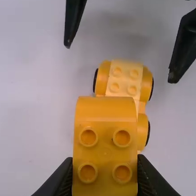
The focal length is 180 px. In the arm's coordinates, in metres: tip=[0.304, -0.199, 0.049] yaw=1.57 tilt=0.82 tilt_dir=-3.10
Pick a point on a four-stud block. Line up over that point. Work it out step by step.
Four-stud block: pixel (105, 150)
Where the gripper would land: (105, 165)
Offset right in the image: about 0.000 m
Offset up in the image: about 0.007 m
Image right, in the arm's axes = (cos(yaw), sin(yaw)) = (cos(1.57), sin(1.57)) = (0.001, 1.000)
Image up, in the arm's axes = (-sin(yaw), cos(yaw)) = (-1.000, 0.001)
Move = offset right * image right + offset up * image up = 0.000 * (0.001, 1.000) + 0.007 * (-1.000, 0.001) = (-0.007, 0.000) m
New position = tip + move = (0.304, -0.199) + (-0.007, 0.000) = (0.297, -0.199) m
Distance to move = sqrt((-0.007)^2 + 0.000^2) = 0.007 m
Lined up before the move (within 0.02 m)? 0.007 < 0.02, so yes
